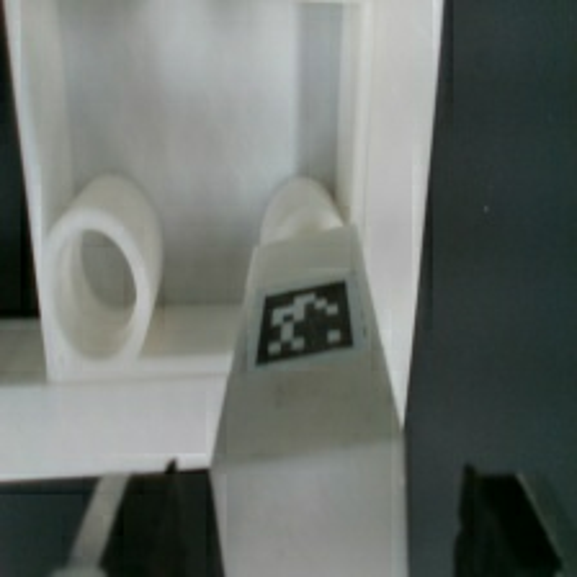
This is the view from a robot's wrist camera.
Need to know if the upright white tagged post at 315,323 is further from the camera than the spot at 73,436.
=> nope
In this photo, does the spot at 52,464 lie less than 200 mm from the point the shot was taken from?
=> yep
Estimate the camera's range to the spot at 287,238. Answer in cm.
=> 12.1 cm
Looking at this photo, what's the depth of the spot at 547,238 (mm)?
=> 176 mm
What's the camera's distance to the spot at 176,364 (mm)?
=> 138 mm
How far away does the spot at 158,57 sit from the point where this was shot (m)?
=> 0.140 m
